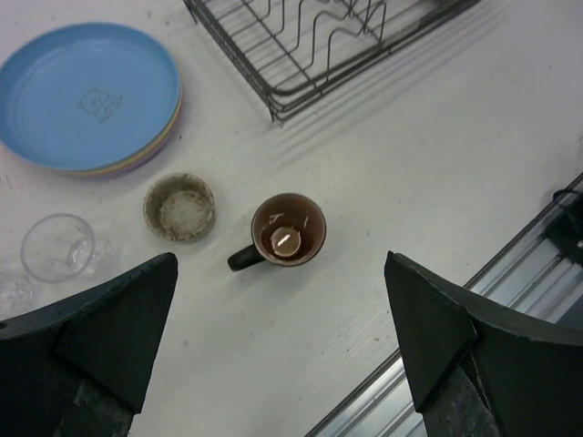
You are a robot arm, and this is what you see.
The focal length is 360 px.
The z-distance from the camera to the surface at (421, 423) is 35.5 centimeters.
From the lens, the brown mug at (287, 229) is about 39.5 centimeters away.
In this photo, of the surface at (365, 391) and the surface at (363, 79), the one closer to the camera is the surface at (365, 391).
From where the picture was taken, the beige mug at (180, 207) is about 39.4 centimeters away.
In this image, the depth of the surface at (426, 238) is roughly 41.1 centimeters.
